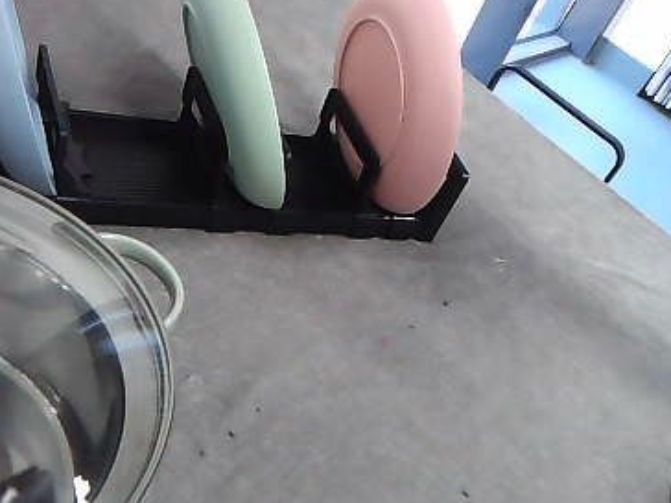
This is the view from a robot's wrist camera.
Checking the pink plate located at column 393, row 109 against the spot at pixel column 655, row 282, the farther from the camera turns out to be the spot at pixel column 655, row 282.
The spot at pixel column 295, row 212 appears at a camera distance of 69.3 cm.
The depth at the spot at pixel column 179, row 356 is 56.4 cm.
Along the camera's viewing axis, the spot at pixel column 332, row 360 is 61.4 cm out.
Of the spot at pixel column 196, row 387 and the spot at pixel column 93, row 144, the one in front from the camera's view is the spot at pixel column 196, row 387.
The camera is separated from the spot at pixel column 358, row 328 by 64.9 cm.
